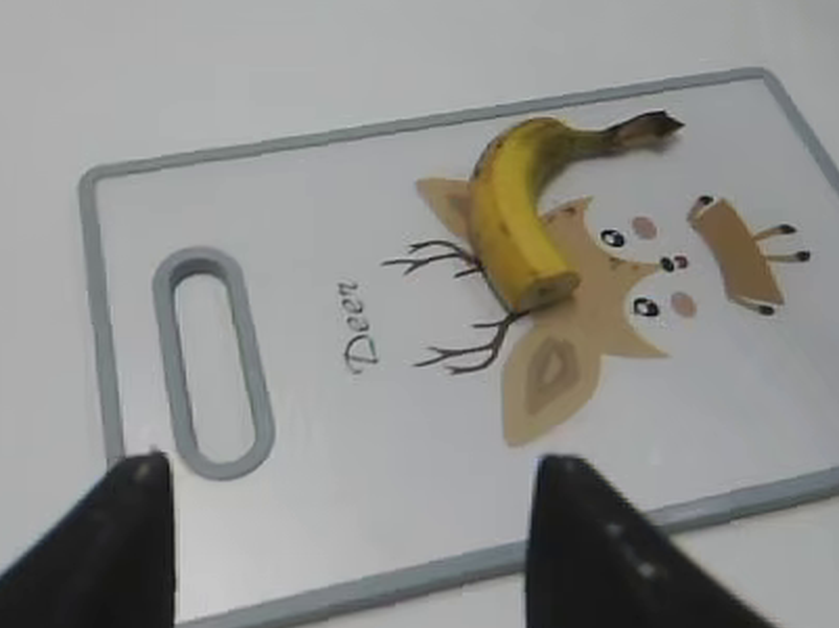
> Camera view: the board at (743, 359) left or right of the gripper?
right
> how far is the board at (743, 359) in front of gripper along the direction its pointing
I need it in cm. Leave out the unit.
30.5
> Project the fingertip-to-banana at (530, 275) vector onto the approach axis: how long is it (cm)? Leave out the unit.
30.5
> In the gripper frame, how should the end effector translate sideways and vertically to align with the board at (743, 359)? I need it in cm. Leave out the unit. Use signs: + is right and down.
(17.5, 12.6)
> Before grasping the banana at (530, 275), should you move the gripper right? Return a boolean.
True
